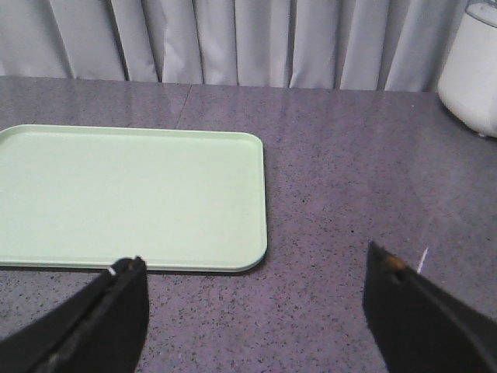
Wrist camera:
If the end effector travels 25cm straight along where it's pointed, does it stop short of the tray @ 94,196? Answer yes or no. Yes.
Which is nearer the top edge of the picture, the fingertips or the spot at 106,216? The spot at 106,216.
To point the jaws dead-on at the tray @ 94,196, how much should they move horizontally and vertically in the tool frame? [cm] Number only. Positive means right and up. [-18.4, -10.9]
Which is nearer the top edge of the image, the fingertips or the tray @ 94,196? The tray @ 94,196.
